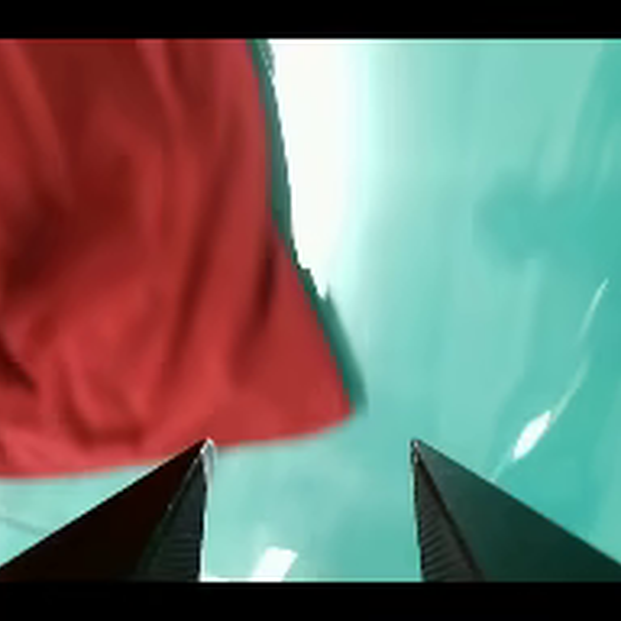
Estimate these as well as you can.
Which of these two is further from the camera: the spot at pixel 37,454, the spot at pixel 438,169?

The spot at pixel 37,454.

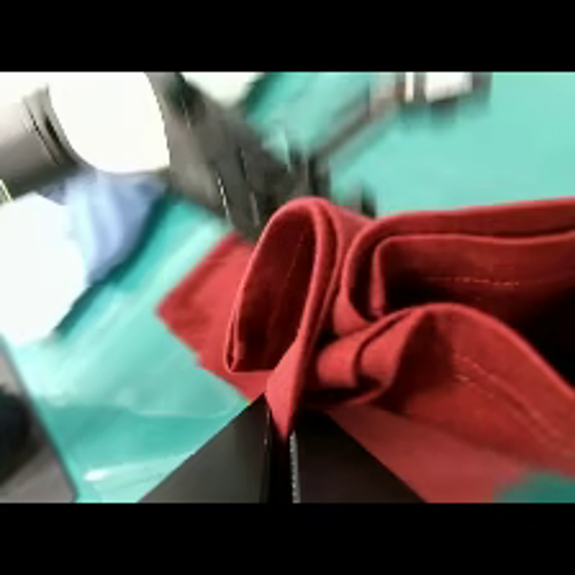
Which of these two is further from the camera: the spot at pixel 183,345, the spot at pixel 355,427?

The spot at pixel 183,345.

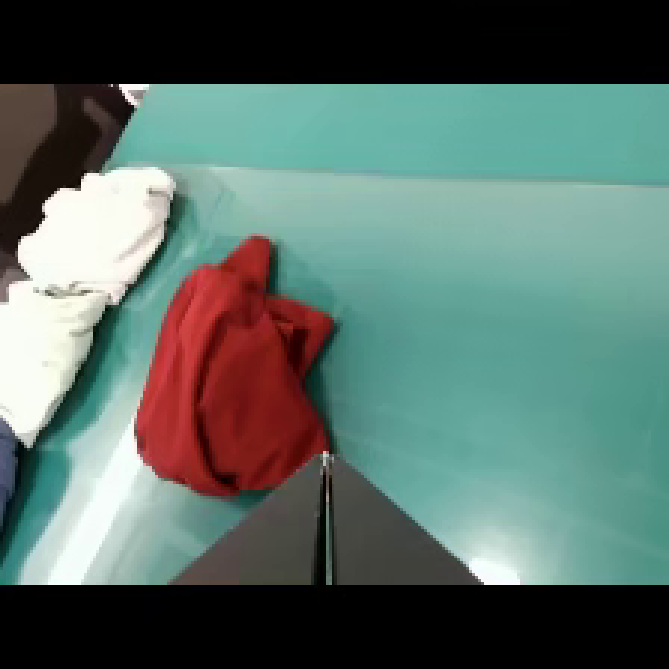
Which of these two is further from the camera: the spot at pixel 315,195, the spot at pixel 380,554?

The spot at pixel 315,195.

